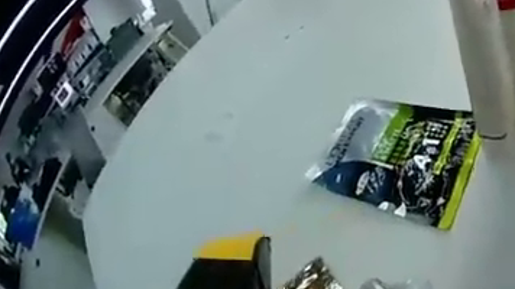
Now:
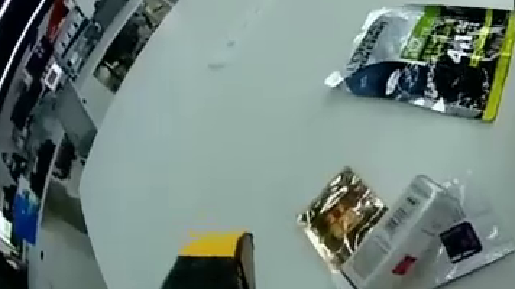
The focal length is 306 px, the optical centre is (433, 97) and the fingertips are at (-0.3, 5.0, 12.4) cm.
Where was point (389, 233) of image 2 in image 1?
out of view
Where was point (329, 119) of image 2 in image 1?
[306, 210]
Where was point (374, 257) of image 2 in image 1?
out of view
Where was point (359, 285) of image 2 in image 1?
out of view
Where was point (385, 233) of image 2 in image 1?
out of view
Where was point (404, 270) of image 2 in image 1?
out of view
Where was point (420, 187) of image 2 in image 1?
out of view
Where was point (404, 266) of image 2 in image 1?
out of view
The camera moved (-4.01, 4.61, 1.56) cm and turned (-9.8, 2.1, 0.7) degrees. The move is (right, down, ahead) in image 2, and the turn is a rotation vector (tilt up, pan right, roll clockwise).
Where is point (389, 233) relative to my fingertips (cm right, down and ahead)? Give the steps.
Match in image 1: out of view, so can't triangulate
Depth ≈ 16.5 cm
Right of the camera ≈ -2.5 cm
Down from the camera ≈ 7.9 cm
Offset = (right, down, depth) − fingertips = (-2.5, 7.9, 16.5) − (-0.3, 5.0, 12.4) = (-2.2, 2.9, 4.1) cm
Would closing now pinch that exact spot? no
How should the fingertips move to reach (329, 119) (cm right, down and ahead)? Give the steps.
Match in image 1: (306, 210)
Lens distortion: too large to triangulate
Depth ≈ 26.2 cm
Right of the camera ≈ -9.3 cm
Down from the camera ≈ 1.9 cm
Offset = (right, down, depth) − fingertips = (-9.3, 1.9, 26.2) − (-0.3, 5.0, 12.4) = (-9.0, -3.1, 13.8) cm
Would closing now pinch that exact spot? no
